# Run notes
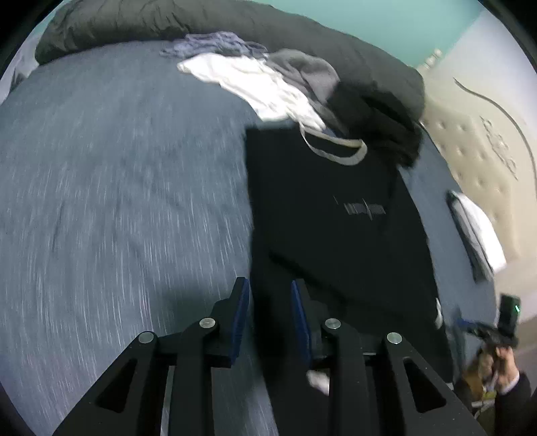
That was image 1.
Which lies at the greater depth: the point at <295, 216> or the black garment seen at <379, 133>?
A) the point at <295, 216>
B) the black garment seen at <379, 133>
B

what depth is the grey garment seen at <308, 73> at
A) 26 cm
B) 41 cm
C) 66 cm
B

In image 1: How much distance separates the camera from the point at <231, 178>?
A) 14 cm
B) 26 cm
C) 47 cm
B

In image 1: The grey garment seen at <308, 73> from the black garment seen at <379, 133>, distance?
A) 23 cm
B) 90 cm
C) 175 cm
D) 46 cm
A

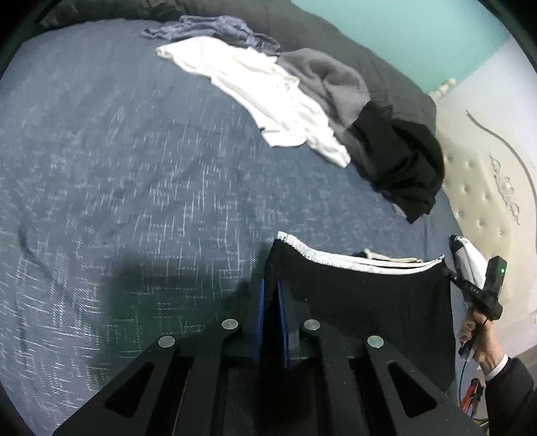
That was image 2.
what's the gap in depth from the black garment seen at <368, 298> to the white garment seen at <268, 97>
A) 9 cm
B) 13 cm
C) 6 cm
C

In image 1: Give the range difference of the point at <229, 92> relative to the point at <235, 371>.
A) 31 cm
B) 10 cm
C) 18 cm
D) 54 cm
C

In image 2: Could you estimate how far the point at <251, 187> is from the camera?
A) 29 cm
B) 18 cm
B

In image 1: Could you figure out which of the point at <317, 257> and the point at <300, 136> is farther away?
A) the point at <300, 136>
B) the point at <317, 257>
A

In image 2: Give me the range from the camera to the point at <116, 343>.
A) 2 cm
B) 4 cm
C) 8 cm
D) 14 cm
C

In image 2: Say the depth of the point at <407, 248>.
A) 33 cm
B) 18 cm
A

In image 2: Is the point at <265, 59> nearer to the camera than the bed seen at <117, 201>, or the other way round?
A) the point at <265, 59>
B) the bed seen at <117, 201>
B

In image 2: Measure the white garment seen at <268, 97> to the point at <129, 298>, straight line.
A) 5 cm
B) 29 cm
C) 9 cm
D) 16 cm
B

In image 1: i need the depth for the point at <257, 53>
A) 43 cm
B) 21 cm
A

